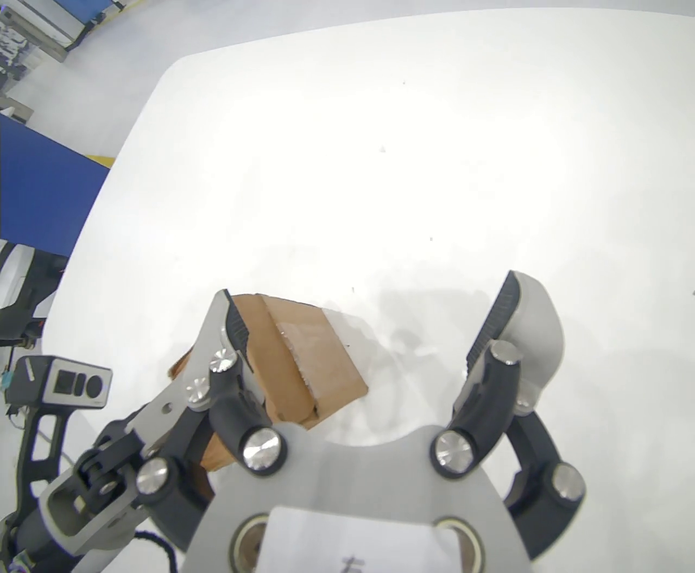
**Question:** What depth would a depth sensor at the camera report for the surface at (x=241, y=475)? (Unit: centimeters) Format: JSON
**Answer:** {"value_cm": 5.3}

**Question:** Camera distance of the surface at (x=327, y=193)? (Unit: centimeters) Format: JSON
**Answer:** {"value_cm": 26.1}

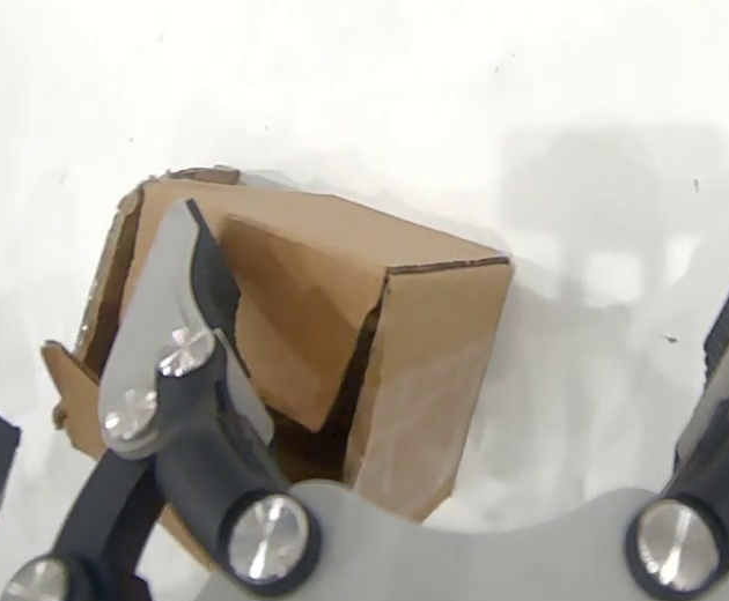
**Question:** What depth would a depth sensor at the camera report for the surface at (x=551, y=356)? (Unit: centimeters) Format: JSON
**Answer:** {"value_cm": 17.9}

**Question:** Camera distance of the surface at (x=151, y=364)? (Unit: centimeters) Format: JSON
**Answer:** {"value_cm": 9.1}

